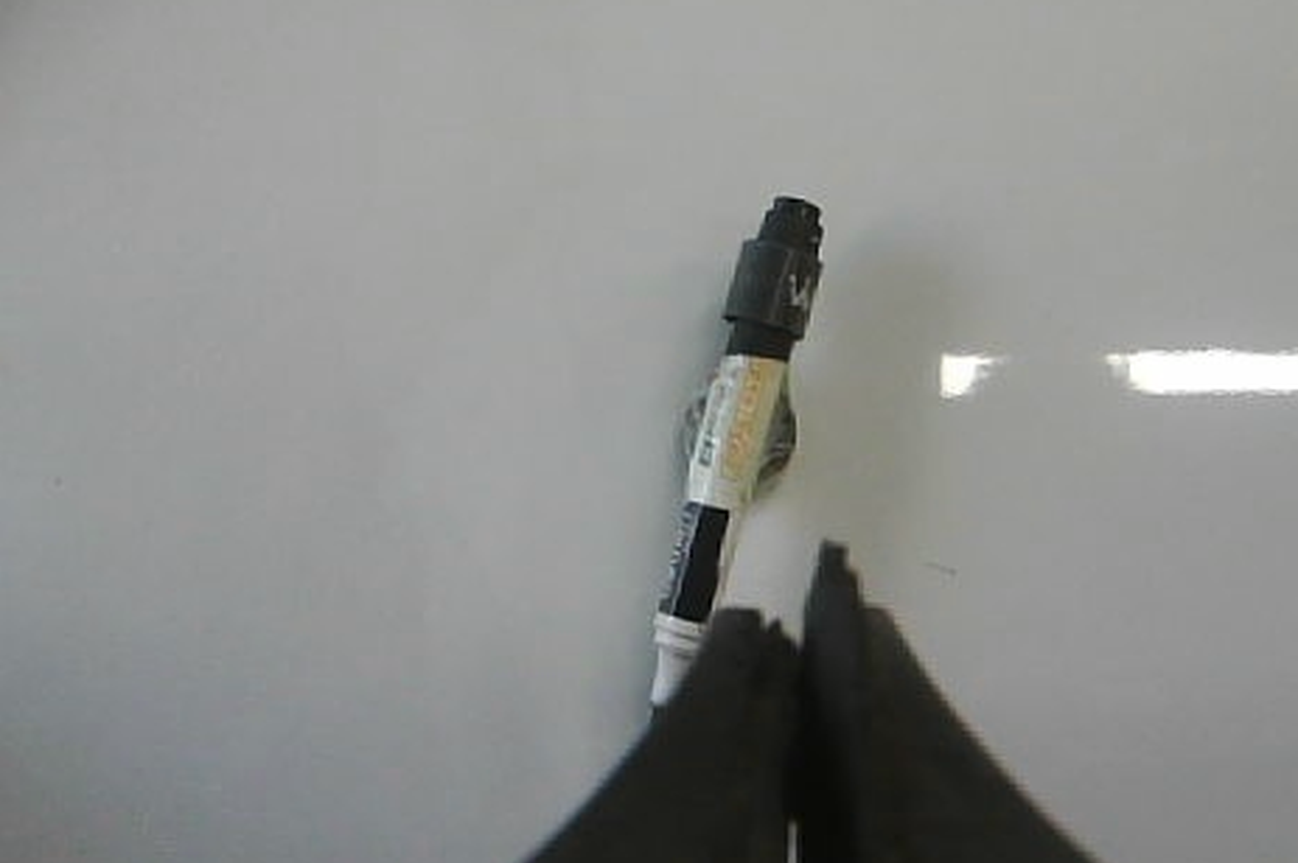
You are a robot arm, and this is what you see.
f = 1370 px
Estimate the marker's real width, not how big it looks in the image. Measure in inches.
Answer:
0.7 inches.
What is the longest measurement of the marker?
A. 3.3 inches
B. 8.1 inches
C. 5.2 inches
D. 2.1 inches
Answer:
C
